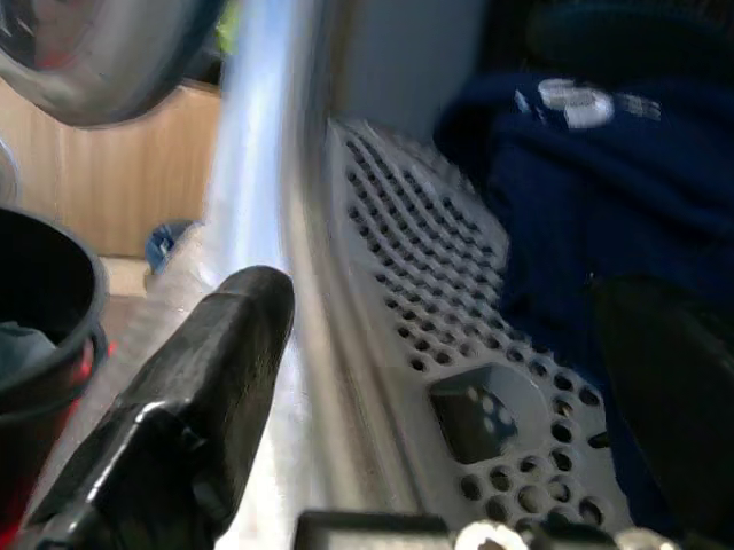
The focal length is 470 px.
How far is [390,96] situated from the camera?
211 mm

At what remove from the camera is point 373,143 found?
0.195 m

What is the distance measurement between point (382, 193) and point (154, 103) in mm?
168

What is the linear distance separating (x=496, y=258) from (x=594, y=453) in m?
0.071

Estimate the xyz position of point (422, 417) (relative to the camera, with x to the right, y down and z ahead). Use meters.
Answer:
(0.015, 0.040, 0.124)

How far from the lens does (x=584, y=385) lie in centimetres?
12.8

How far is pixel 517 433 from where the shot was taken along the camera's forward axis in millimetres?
126

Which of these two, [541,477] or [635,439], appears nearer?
[635,439]

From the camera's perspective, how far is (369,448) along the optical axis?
4.40 inches

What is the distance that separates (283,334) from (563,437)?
8.1 cm

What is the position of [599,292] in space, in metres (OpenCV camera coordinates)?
(0.049, 0.005, 0.098)

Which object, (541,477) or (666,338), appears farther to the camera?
(541,477)

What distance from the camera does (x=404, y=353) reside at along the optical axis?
140 millimetres

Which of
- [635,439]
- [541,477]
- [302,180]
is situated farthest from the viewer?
[302,180]

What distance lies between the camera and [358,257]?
0.550 ft

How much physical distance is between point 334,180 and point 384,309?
61 mm

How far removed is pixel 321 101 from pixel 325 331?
10.4cm

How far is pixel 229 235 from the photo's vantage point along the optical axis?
227 millimetres

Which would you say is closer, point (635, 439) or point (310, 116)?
point (635, 439)

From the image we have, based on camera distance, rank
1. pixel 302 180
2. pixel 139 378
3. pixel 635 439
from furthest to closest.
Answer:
pixel 302 180 → pixel 635 439 → pixel 139 378

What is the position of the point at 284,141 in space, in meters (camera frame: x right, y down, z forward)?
(-0.034, -0.053, 0.191)

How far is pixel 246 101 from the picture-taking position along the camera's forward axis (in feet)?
0.736

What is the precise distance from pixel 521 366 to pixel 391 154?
0.101 metres
